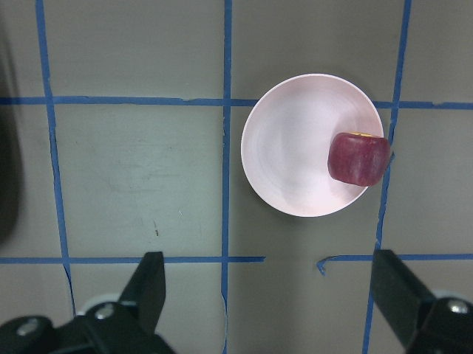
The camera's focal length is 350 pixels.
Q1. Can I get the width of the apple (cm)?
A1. Approximately 7.4 cm.

